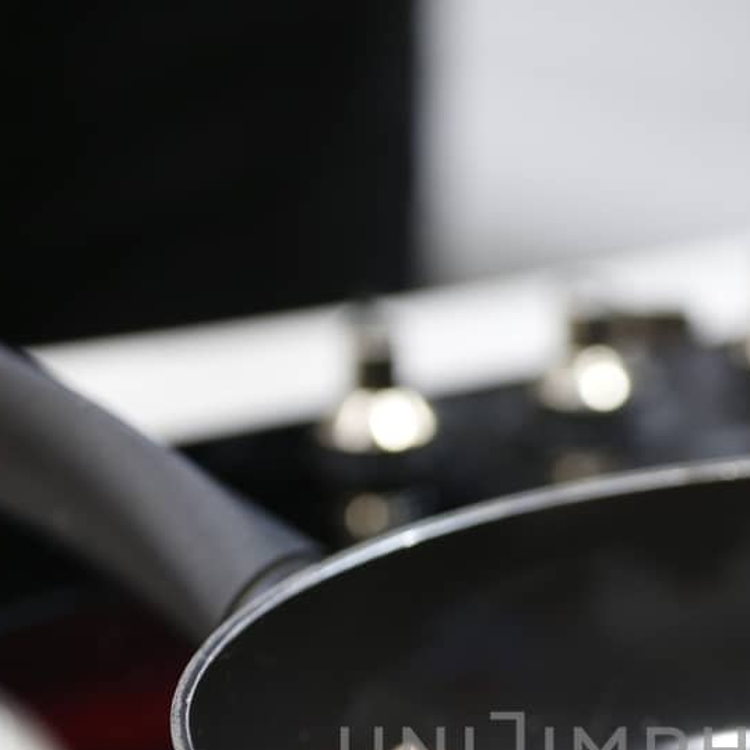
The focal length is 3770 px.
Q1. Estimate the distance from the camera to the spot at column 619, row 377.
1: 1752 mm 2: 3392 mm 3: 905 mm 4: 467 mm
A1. 3

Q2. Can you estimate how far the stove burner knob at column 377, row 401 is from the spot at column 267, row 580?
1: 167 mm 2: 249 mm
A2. 1

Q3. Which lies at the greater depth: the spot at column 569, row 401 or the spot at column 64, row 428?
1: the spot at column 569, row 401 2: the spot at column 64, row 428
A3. 1

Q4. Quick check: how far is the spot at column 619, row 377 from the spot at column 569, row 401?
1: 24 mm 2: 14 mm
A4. 2

